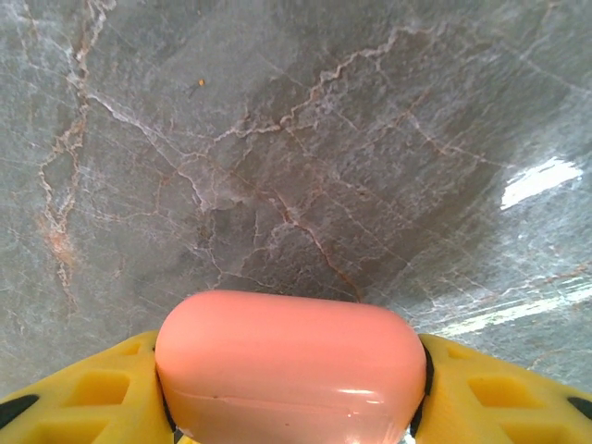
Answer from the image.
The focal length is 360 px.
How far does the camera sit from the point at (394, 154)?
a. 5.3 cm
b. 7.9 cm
b
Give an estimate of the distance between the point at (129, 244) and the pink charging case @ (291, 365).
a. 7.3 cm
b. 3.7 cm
a
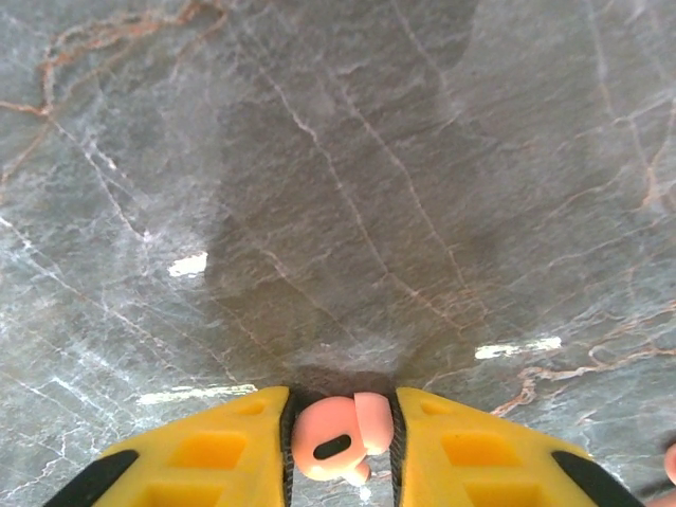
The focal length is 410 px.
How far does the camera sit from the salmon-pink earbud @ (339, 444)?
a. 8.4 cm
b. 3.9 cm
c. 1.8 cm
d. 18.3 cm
a
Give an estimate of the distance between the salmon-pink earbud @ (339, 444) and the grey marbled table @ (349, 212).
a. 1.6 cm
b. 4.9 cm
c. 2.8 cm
b
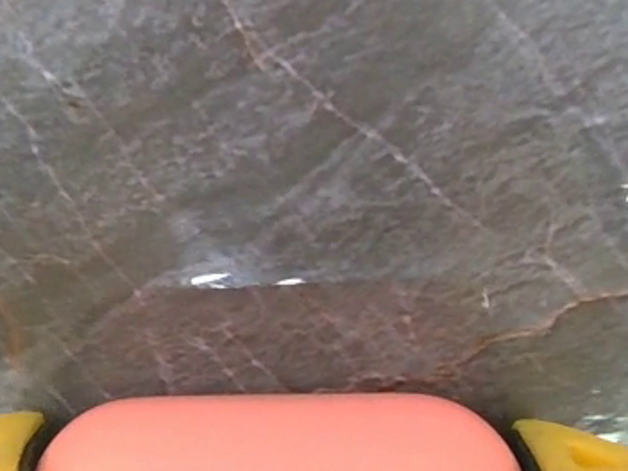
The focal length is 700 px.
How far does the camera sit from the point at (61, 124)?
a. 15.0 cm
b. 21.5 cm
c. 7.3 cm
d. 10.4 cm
c
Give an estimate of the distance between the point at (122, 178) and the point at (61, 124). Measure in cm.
0.9 cm
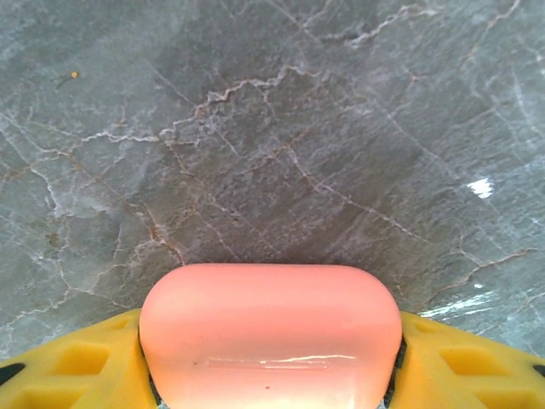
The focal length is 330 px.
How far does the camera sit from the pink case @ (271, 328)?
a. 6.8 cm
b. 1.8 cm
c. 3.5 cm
a
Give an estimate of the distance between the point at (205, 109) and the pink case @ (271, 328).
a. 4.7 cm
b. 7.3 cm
a
